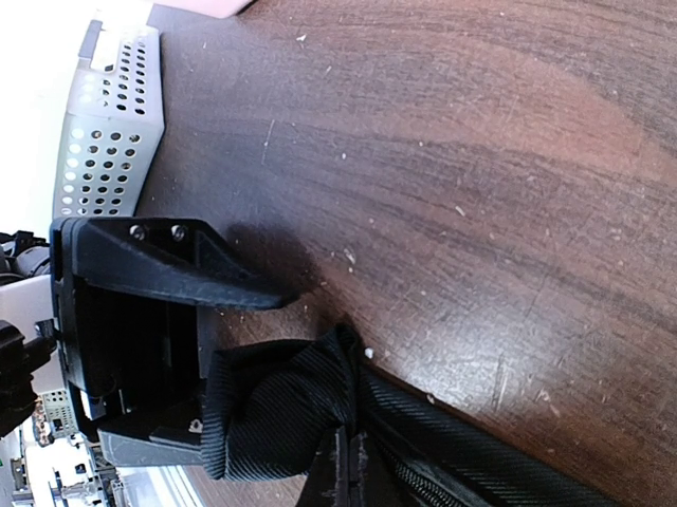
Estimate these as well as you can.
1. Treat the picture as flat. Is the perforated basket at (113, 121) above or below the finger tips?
above
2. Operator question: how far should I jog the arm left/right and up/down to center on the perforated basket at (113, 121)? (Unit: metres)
left: 0.168 m / up: 0.088 m
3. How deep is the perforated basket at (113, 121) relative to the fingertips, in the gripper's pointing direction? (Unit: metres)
0.167 m
